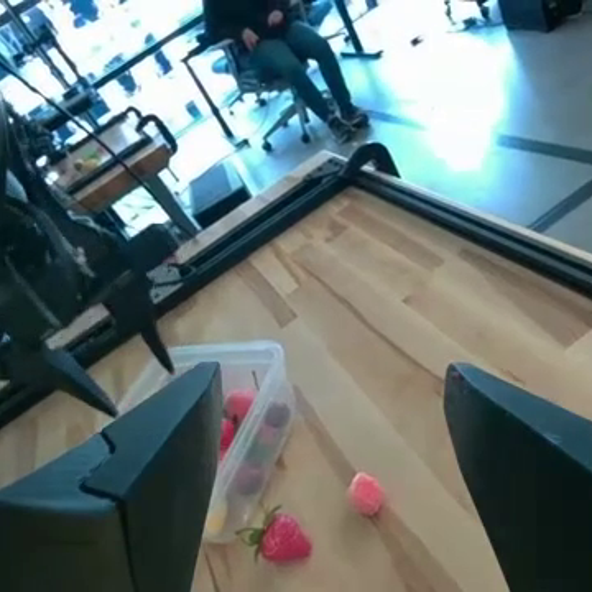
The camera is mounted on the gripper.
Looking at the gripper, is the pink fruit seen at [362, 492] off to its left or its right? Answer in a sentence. To line up with the pink fruit seen at [362, 492], the gripper must shift right.
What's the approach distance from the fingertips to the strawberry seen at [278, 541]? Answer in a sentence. The strawberry seen at [278, 541] lies ahead of the gripper tips, along the gripper axis, by 187 millimeters.
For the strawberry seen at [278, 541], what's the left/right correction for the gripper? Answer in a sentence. The horizontal offset in the image from the tool tip to the strawberry seen at [278, 541] is 23 millimeters to the left.
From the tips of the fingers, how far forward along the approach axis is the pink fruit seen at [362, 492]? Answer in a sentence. Ignoring sideways offset, the pink fruit seen at [362, 492] is ahead of the fingertips along the gripper's axis by 200 millimeters.
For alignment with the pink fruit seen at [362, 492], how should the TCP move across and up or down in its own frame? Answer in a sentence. To center the pink fruit seen at [362, 492] on the tool axis, the gripper moves 34 millimeters to the right and 197 millimeters down.
